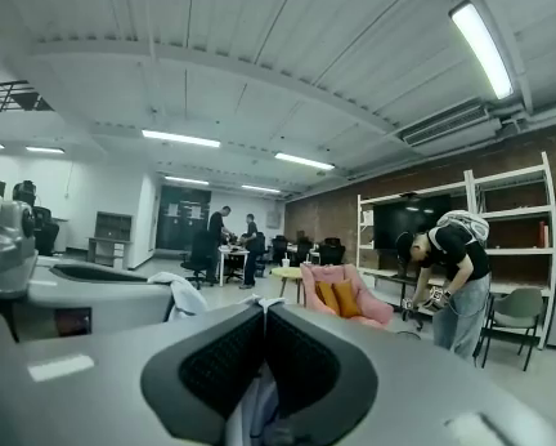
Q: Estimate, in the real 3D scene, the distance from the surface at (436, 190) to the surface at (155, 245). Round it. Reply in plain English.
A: approx 6.2 m
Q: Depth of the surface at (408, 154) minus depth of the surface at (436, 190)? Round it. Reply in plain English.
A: My estimate is 1.0 m.
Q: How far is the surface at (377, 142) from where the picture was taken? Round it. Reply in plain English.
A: About 2.7 m from the camera.
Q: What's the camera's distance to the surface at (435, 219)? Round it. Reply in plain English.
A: That's 2.0 m.
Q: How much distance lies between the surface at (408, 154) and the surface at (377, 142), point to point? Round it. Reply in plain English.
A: Roughly 0.9 m in a straight line.
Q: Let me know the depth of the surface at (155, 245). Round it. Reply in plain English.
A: Approximately 4.9 m.
